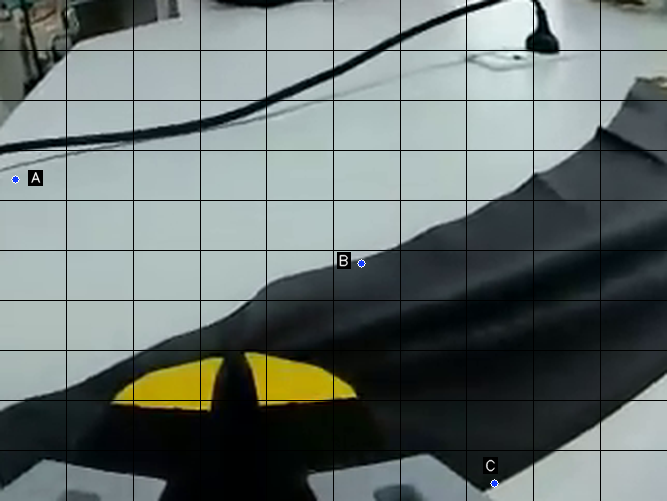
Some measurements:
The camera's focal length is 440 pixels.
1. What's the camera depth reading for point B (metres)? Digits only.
0.164
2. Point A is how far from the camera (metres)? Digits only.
0.232
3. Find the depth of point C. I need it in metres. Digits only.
0.096
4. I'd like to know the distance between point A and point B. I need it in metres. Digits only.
0.236
